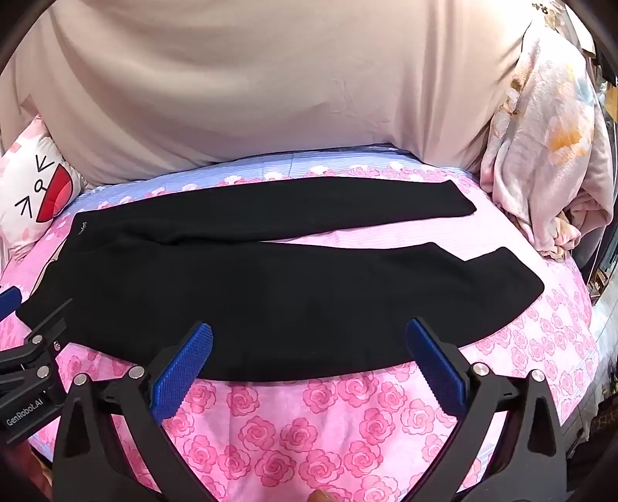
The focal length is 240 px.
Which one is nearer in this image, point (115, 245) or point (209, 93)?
point (115, 245)

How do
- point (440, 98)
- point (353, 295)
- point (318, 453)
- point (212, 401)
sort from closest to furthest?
point (318, 453)
point (212, 401)
point (353, 295)
point (440, 98)

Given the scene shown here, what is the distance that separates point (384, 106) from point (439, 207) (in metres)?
0.23

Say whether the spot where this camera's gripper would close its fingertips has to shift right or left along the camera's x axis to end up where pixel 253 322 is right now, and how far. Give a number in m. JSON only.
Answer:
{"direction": "left", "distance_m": 0.049}

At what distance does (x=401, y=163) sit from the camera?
491 mm

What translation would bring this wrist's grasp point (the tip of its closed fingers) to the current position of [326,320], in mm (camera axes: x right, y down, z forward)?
(16, 24, 80)

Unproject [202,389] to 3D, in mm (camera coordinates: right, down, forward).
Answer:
(-85, 109, 156)

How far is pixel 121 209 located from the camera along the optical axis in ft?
1.11

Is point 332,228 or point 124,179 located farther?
point 124,179

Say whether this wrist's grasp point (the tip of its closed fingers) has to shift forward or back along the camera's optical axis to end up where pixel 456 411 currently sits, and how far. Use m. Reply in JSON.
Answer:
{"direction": "back", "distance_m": 0.073}

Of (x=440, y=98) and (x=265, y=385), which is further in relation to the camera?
(x=440, y=98)

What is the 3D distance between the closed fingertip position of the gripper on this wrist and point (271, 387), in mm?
81

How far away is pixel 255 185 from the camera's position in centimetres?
39.1

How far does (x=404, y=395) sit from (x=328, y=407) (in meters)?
0.06

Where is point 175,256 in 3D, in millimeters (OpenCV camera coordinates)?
(-157, 5, 253)

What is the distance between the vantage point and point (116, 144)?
0.32 metres

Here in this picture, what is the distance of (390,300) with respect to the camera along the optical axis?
0.23 m

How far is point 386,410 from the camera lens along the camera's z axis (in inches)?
5.86

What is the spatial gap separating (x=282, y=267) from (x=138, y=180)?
0.42 m

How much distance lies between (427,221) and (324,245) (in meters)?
0.19

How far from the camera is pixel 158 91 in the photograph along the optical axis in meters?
0.28

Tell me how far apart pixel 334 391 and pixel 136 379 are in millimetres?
146

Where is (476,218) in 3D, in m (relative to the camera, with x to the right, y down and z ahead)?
(0.317, -0.065, 0.367)

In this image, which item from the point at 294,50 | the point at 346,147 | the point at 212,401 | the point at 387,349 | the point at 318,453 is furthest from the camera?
the point at 346,147

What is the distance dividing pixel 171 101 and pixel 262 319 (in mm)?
397

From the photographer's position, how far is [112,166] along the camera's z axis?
1.154ft

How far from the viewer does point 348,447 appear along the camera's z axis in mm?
128
